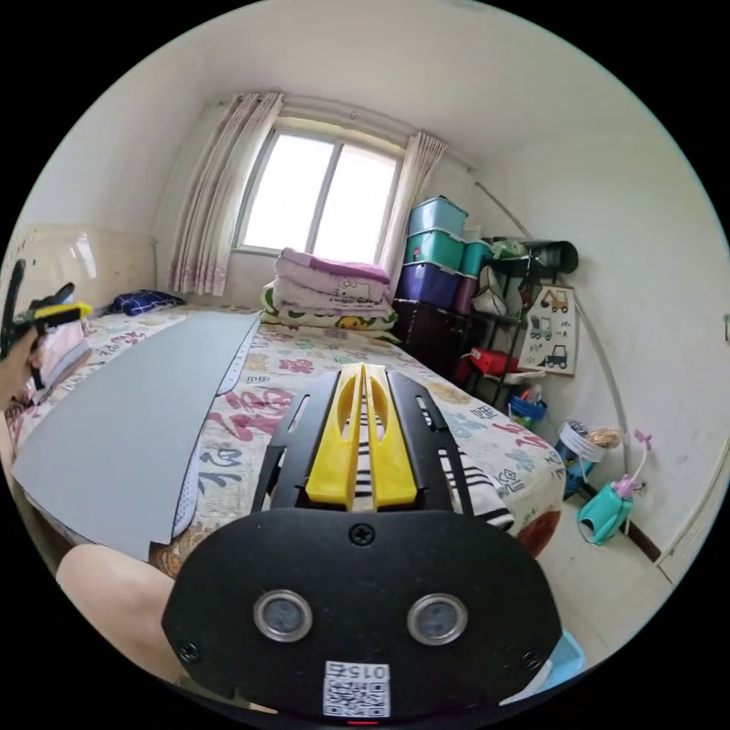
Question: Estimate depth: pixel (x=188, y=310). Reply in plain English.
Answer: The camera sees pixel (x=188, y=310) at a depth of 138 cm.

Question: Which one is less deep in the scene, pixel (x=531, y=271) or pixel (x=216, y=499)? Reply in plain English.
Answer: Of the two, pixel (x=531, y=271) and pixel (x=216, y=499), the one nearest the camera is pixel (x=216, y=499).

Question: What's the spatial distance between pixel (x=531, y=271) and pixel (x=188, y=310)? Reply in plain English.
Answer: Straight-line distance, pixel (x=531, y=271) to pixel (x=188, y=310): 283 cm.

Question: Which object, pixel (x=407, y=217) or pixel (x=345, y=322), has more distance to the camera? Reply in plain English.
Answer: Between pixel (x=407, y=217) and pixel (x=345, y=322), the greater distance from the camera belongs to pixel (x=407, y=217).

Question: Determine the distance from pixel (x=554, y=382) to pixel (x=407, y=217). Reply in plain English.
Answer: Pixel (x=554, y=382) and pixel (x=407, y=217) sit about 209 cm from each other.

